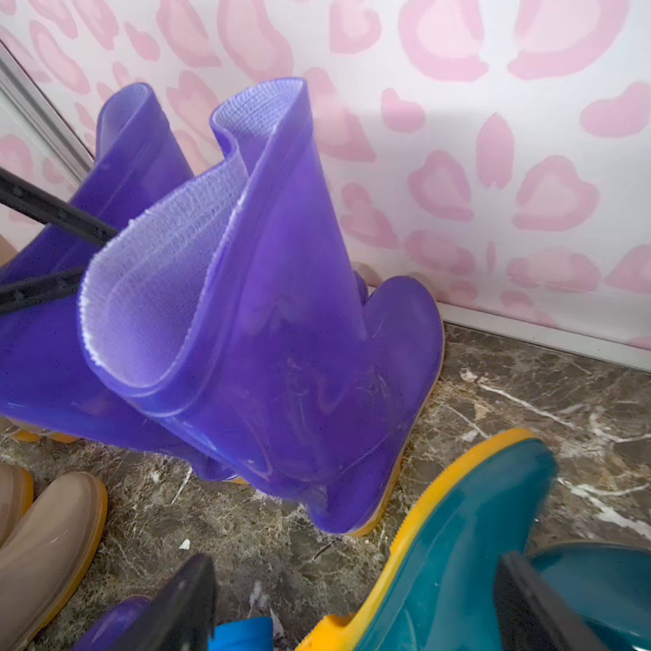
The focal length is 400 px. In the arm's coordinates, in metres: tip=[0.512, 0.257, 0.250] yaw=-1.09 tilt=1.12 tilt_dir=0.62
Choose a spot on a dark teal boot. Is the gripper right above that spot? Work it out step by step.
Dark teal boot: at (433, 576)
Going straight down, the gripper lands at: (433, 627)
Error right in the image ≈ 0.003 m
Error up in the image ≈ 0.023 m
Image right, in the arm's axes = (cos(yaw), sin(yaw)) = (cos(-1.09), sin(-1.09)) = (0.462, -0.887)
Image up, in the arm's axes = (-sin(yaw), cos(yaw)) = (0.887, 0.462)
Move = error right * image right + error up * image up = 0.003 * (0.462, -0.887) + 0.023 * (0.887, 0.462) = (0.022, 0.008) m
Target = tip + move = (0.512, 0.257) + (0.022, 0.008) = (0.534, 0.265) m
Distance to move = sqrt(0.022^2 + 0.008^2) = 0.023 m
Lined up (within 0.02 m)? 0.023 >= 0.02, so no
